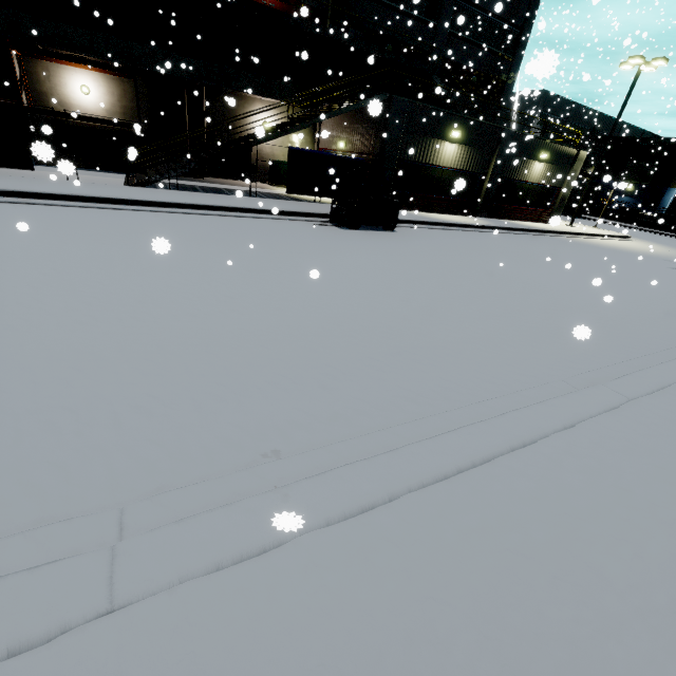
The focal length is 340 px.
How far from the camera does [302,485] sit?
7.39 ft

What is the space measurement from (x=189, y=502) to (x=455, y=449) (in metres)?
2.02

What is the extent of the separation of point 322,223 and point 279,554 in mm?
12398

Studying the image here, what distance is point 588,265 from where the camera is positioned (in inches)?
518

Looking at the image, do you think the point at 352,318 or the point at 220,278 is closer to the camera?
the point at 352,318

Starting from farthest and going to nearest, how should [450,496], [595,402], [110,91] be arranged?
[110,91]
[595,402]
[450,496]

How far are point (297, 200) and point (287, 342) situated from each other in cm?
1461

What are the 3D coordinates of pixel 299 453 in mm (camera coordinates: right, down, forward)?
(-316, 947, 2768)

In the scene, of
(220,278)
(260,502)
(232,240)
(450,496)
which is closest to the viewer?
(260,502)

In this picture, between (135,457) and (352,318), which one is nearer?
(135,457)

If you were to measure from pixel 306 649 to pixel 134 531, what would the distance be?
1.24m

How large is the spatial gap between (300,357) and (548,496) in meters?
2.80

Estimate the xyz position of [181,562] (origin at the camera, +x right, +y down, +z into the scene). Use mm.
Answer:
(-807, 1154, 1738)

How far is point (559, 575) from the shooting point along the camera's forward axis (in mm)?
2000

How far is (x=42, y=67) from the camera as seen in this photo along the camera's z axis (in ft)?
51.7

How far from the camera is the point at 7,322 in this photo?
398 cm

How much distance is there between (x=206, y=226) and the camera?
32.0ft

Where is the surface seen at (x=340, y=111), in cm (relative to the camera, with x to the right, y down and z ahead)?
(12, -1025, 1529)

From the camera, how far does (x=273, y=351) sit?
426 centimetres

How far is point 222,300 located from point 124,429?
2907 mm

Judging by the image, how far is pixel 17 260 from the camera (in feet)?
18.5

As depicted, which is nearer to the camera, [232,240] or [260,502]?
[260,502]

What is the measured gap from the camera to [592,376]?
472 centimetres
